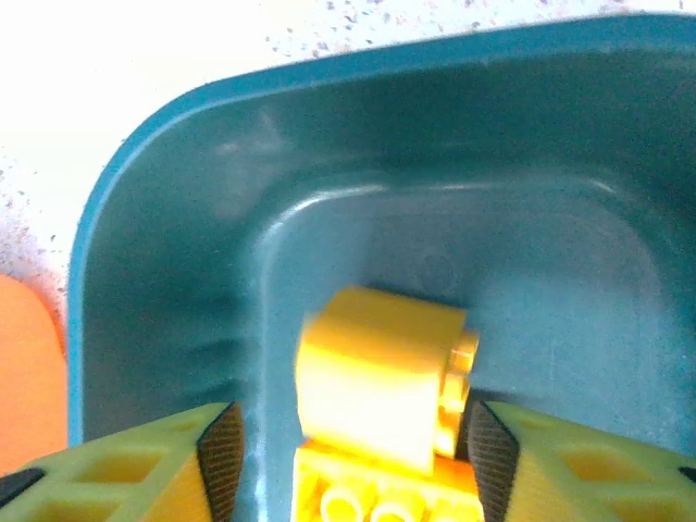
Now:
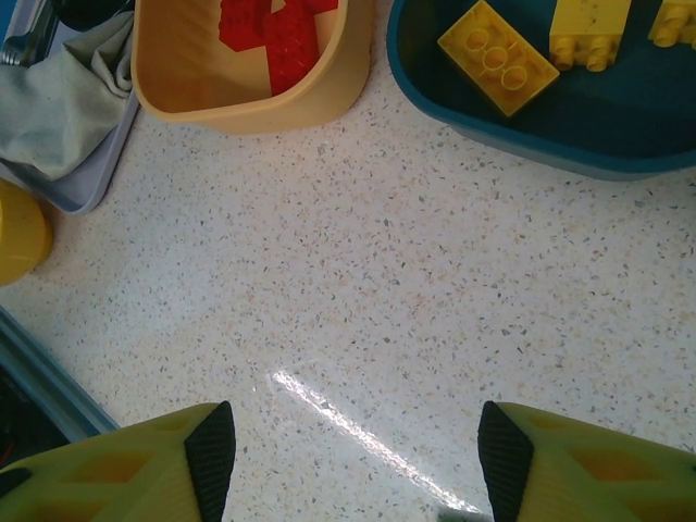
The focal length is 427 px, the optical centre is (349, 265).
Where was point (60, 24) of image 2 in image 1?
out of view
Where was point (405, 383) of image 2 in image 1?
out of view
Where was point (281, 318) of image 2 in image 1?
out of view
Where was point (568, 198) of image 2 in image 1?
out of view
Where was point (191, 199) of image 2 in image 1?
out of view
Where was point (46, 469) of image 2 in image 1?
on the gripper
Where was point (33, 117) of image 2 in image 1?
out of view
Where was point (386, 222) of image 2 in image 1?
out of view
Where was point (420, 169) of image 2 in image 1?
out of view
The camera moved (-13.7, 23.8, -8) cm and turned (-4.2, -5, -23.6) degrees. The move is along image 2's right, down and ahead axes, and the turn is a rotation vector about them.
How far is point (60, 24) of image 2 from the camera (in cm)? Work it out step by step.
In image 1: out of view, so can't triangulate
Estimated depth ≈ 43.4 cm
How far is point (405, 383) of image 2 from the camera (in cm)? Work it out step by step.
In image 1: out of view, so can't triangulate
Estimated depth ≈ 26.1 cm
